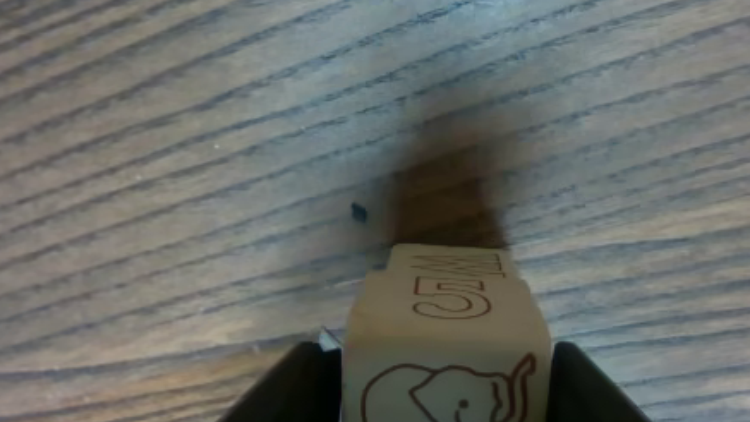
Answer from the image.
The distance from the fingertips to the small wooden cube at <448, 337> is 19 millimeters.
